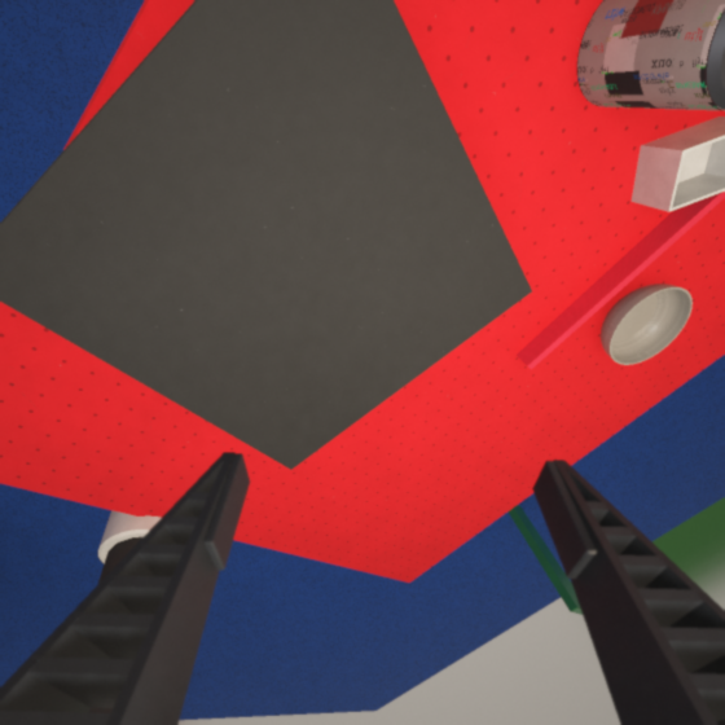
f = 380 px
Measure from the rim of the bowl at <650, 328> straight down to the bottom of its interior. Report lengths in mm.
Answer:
29 mm
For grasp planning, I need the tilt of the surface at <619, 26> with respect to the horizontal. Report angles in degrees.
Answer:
90 deg
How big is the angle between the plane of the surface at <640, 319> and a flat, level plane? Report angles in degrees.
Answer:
1 deg
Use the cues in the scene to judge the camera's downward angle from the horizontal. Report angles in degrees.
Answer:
52 deg
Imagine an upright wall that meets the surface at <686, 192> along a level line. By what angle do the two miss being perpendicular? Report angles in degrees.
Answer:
90 deg
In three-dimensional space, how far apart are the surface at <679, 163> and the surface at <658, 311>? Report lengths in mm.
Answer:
196 mm
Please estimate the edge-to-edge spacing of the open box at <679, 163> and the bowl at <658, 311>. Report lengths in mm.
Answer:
90 mm
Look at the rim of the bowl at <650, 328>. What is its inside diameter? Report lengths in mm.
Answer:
95 mm
